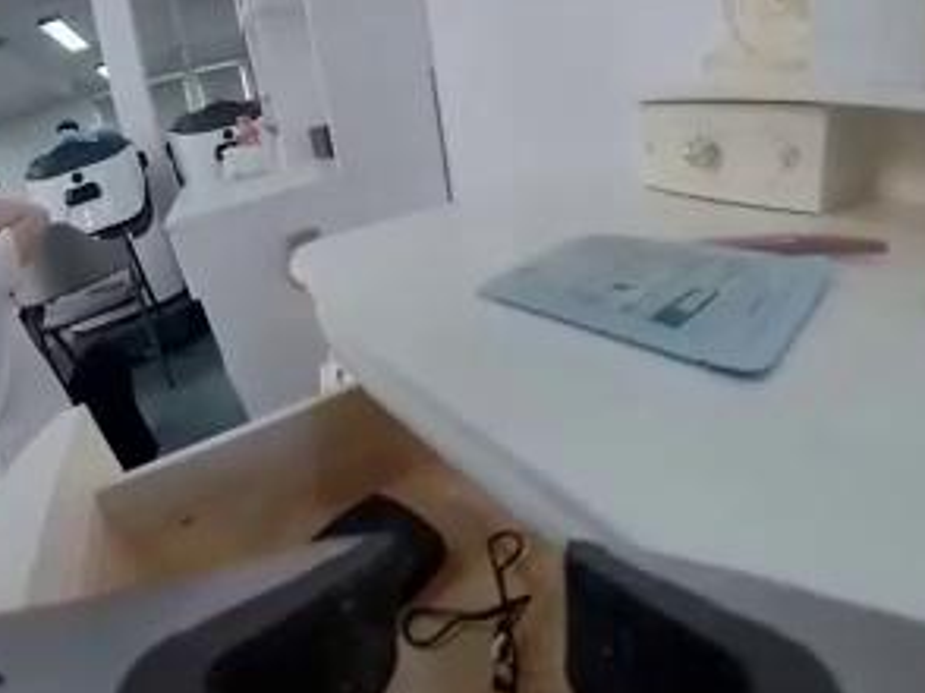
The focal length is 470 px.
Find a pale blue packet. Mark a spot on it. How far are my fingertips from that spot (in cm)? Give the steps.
Where the fingertips would meet: pixel (462, 542), depth ≈ 10.7 cm
Pale blue packet: pixel (696, 303), depth ≈ 19.5 cm
Ahead = object depth - fingertip depth = 19.5 - 10.7 = 8.8 cm
Right of the fingertips ≈ 9.6 cm
Down from the fingertips ≈ -5.9 cm
Distance = sqrt(ahead^2 + right^2 + down^2) = sqrt(8.8^2 + 9.6^2 + (-5.9)^2) = 14.3 cm
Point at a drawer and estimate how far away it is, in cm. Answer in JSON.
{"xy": [788, 159], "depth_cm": 29.5}
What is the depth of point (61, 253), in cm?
125.6
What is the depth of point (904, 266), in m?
0.202
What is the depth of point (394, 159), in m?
0.975
